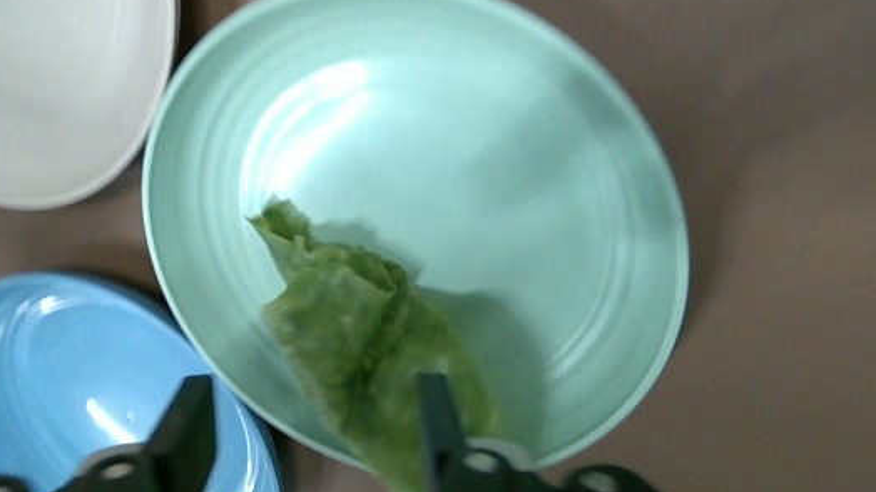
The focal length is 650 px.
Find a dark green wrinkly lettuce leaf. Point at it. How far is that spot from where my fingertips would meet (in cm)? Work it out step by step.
Where the fingertips would meet: at (316, 402), depth ≈ 16.4 cm
Dark green wrinkly lettuce leaf: at (356, 332), depth ≈ 24.2 cm
Forward = object depth − fingertip depth = 24.2 − 16.4 = 7.8 cm
Right of the fingertips ≈ 1.0 cm
Down from the fingertips ≈ 0.2 cm
Distance = √(forward² + right² + down²) = √(7.8² + 1.0² + 0.2²) = 7.9 cm
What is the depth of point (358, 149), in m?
0.239
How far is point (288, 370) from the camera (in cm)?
27.6
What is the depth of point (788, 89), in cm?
19.0
